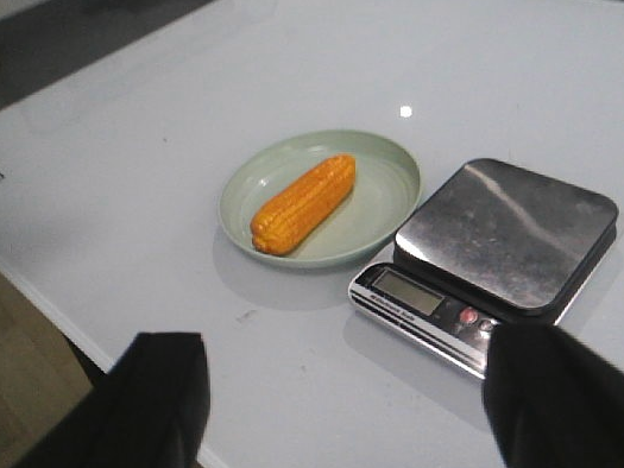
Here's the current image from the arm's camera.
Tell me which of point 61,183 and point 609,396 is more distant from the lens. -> point 61,183
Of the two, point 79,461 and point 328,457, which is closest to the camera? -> point 79,461
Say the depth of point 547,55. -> roughly 733 mm
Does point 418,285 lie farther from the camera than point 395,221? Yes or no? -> no
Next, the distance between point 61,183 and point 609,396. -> roughly 694 mm
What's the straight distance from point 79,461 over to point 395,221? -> roughly 467 mm
